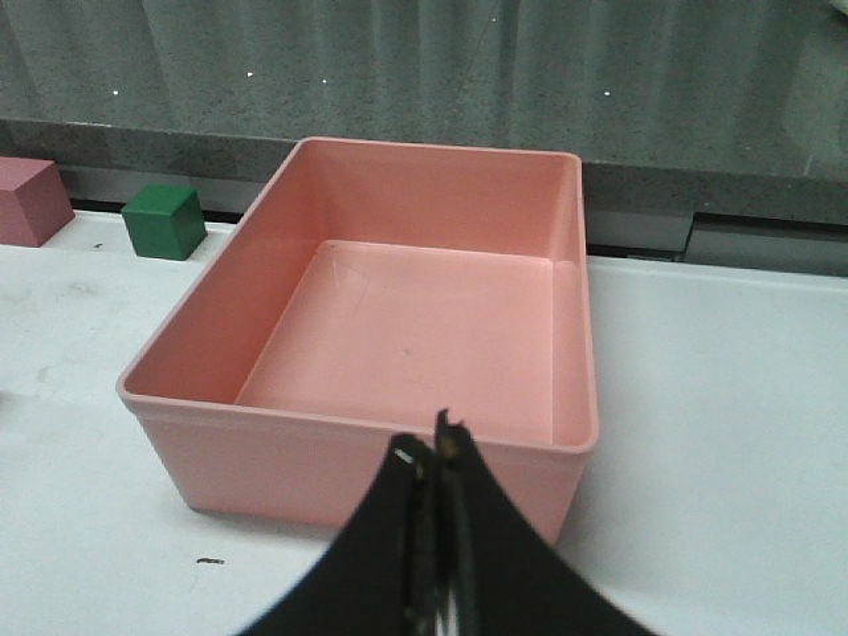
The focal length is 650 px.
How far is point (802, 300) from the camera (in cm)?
54.9
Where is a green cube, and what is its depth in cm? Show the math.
Position in the image: (163, 217)
Endpoints: (164, 186), (164, 257)
Span in the image = 257 - 186 = 71 px
Real span ≈ 6.6 cm
Depth = focal length * real span / span in the image = 650 * 6.6 / 71 = 60.4 cm
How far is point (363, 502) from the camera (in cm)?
8.9
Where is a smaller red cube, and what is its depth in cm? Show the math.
Position in the image: (36, 211)
Endpoints: (37, 160), (37, 245)
Span in the image = 245 - 160 = 85 px
Real span ≈ 8.0 cm
Depth = focal length * real span / span in the image = 650 * 8.0 / 85 = 61.2 cm
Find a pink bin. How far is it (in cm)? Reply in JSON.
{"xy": [395, 284], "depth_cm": 56.4}
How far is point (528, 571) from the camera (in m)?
0.072
